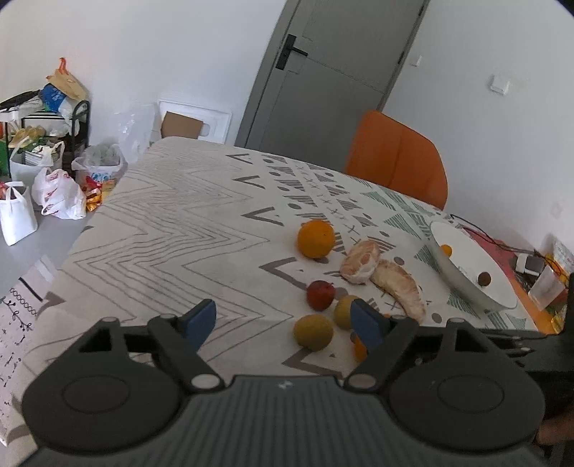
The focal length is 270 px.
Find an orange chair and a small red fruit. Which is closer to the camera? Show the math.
Orange chair: pixel (398, 162), depth ≈ 85.5 cm
Small red fruit: pixel (320, 295), depth ≈ 21.1 cm
Depths: 21.1 < 85.5
Answer: small red fruit
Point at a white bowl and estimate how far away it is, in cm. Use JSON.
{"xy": [466, 287], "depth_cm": 29.4}
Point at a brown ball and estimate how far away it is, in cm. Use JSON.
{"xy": [484, 278], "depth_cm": 36.0}
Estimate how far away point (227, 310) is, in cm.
18.3
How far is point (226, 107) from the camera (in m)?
1.453
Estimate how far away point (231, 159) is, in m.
0.403
